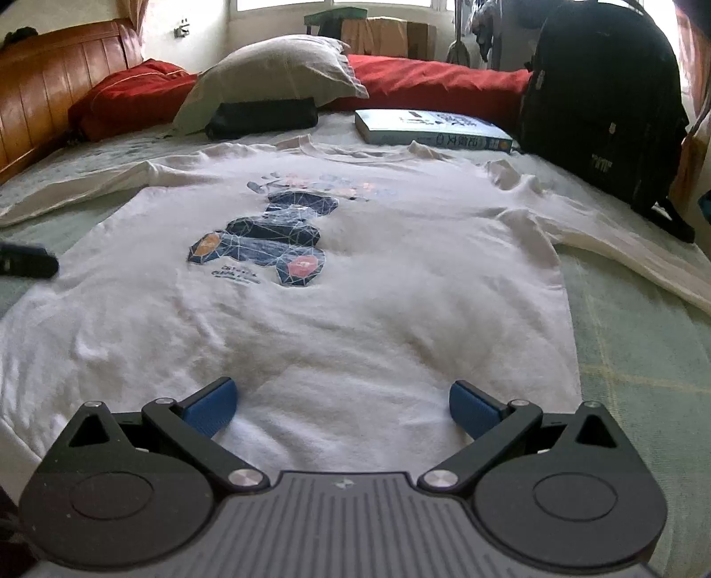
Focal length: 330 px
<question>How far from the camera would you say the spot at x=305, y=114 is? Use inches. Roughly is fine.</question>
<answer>about 21 inches</answer>
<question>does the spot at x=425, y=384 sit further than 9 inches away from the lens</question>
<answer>no</answer>
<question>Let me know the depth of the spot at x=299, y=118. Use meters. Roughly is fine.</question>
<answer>about 0.54 meters</answer>
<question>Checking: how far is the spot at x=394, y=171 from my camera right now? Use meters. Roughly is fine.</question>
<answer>about 0.34 meters</answer>
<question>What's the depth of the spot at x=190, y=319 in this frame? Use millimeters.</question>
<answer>about 176 millimeters</answer>
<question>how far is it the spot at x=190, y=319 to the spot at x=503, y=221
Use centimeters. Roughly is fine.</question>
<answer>about 25 centimeters</answer>
